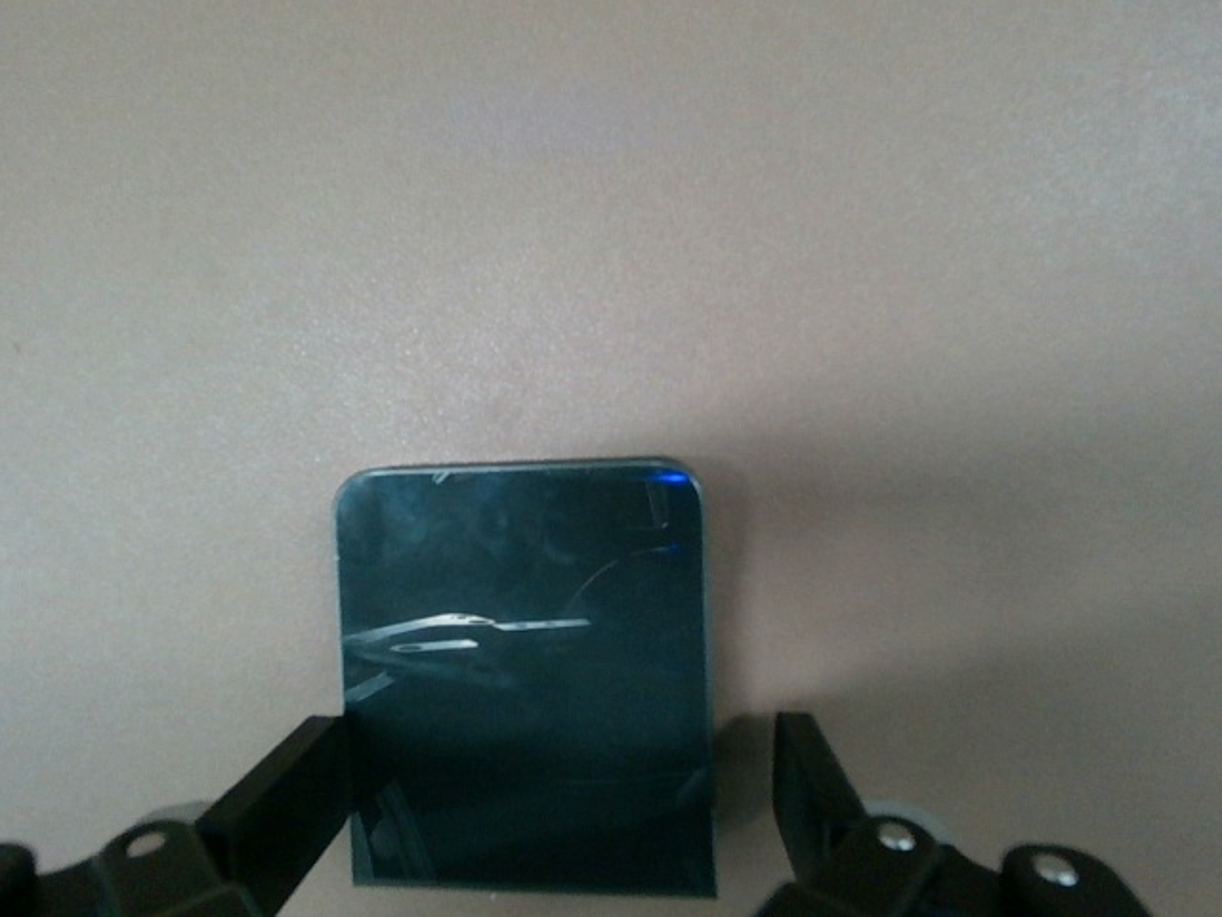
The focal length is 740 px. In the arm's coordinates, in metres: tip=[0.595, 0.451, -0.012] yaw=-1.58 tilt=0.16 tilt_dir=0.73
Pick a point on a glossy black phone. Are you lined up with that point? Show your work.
Glossy black phone: pixel (526, 631)
Spot straight below the gripper: (567, 730)
Error right in the image ≈ -0.004 m
Error up in the image ≈ 0.027 m
Image right, in the arm's axes = (cos(yaw), sin(yaw)) = (cos(-1.58), sin(-1.58)) = (-0.009, -1.000)
Image up, in the arm's axes = (-sin(yaw), cos(yaw)) = (1.000, -0.009)
Move = error right × image right + error up × image up = -0.004 × (-0.009, -1.000) + 0.027 × (1.000, -0.009) = (0.027, 0.004) m
Goal = tip + move = (0.595, 0.451) + (0.027, 0.004) = (0.622, 0.455) m
Distance to move = √(0.027² + 0.004²) = 0.027 m
Lined up (within 0.02 m)? 0.027 ≥ 0.02, so no
